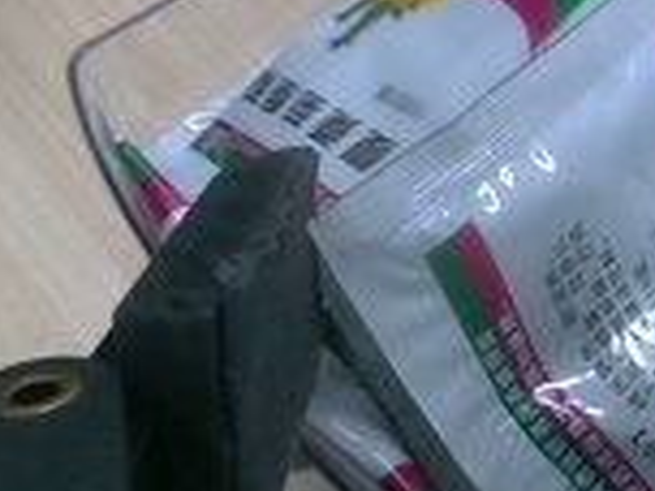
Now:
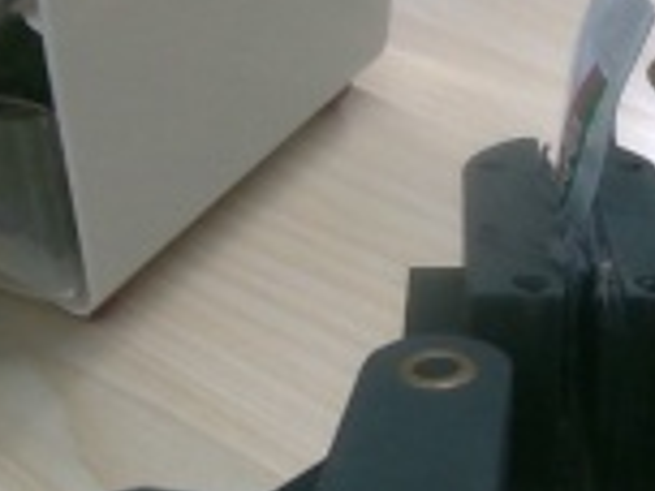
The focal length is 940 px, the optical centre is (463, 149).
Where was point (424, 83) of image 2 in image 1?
out of view
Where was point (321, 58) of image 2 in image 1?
out of view
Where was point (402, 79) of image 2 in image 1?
out of view
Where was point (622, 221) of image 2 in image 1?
on the gripper
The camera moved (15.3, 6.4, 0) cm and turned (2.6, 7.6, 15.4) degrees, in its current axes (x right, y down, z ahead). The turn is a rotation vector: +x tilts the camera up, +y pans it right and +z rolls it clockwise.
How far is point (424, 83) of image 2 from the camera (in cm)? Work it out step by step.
Same point in image 1: out of view, so can't triangulate
Depth ≈ 37.0 cm
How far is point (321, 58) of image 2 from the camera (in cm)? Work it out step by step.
Same point in image 1: out of view, so can't triangulate
Depth ≈ 30.7 cm
